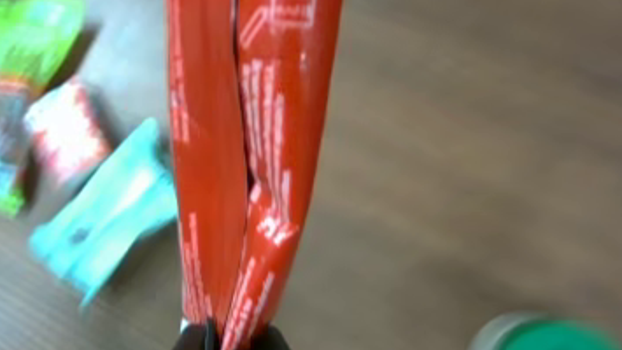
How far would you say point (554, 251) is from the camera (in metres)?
0.402

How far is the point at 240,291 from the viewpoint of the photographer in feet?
0.267

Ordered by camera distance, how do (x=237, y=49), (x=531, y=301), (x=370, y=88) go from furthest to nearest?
(x=370, y=88)
(x=531, y=301)
(x=237, y=49)

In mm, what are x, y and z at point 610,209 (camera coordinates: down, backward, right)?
(22, -404, 195)

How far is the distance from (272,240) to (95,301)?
392 millimetres

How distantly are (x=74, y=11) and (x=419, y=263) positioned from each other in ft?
1.154

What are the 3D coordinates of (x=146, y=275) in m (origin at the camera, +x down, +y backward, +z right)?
(0.077, -0.425, -0.126)

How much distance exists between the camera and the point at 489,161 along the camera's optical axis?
1.366ft

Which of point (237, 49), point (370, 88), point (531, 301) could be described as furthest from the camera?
point (370, 88)

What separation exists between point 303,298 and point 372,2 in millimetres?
231

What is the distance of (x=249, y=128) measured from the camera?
0.075 m

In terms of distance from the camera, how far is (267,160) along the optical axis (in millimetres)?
76

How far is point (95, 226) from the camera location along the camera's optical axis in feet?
1.355

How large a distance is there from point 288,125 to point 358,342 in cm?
35.3

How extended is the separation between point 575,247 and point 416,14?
0.197 metres

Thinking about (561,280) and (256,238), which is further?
(561,280)

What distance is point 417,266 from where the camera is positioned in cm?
40.8

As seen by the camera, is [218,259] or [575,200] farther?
[575,200]

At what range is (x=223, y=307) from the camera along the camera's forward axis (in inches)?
3.33

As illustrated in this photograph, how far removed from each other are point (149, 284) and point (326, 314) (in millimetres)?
134

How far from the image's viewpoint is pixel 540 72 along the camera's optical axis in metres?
0.424

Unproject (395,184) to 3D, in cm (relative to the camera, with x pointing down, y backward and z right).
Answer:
(0.6, -42.0, 5.8)

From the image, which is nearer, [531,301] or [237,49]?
[237,49]
